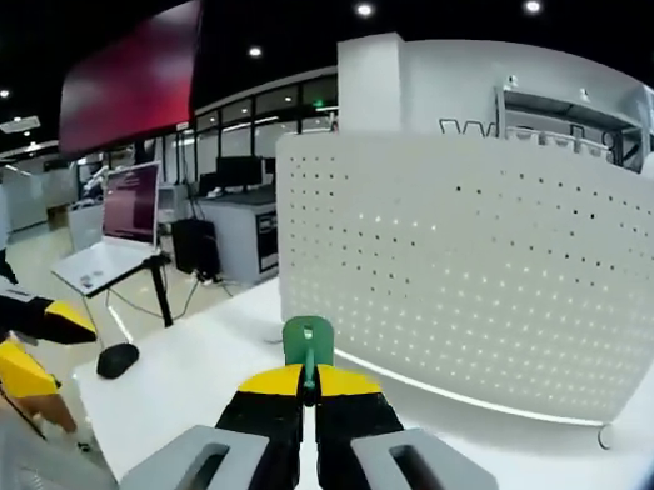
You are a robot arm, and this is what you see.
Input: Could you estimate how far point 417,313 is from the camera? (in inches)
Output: 13.8 inches.
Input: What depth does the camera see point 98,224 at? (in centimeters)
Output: 273.0 centimeters.
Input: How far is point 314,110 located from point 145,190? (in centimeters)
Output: 348.4 centimeters.
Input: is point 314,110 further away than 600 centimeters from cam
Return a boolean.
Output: False
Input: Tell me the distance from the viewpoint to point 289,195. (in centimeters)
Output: 43.4 centimeters.
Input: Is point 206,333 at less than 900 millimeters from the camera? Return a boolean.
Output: True
